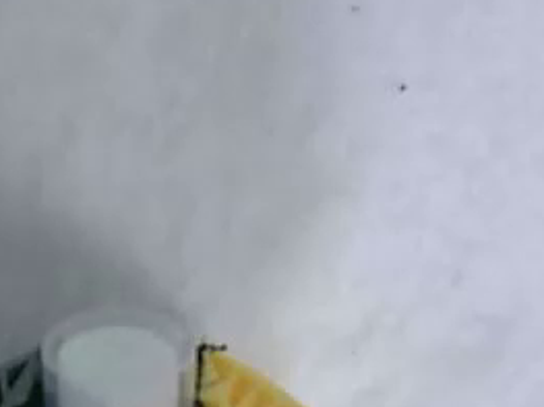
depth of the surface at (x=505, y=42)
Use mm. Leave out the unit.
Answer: 128
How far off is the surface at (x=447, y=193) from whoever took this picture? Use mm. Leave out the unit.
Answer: 131
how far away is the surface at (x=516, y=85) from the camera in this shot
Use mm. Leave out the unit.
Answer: 130
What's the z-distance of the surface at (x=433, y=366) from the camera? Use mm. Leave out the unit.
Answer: 135
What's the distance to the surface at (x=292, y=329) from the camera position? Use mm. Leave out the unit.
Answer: 130
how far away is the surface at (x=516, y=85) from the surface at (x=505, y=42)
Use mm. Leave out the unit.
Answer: 6
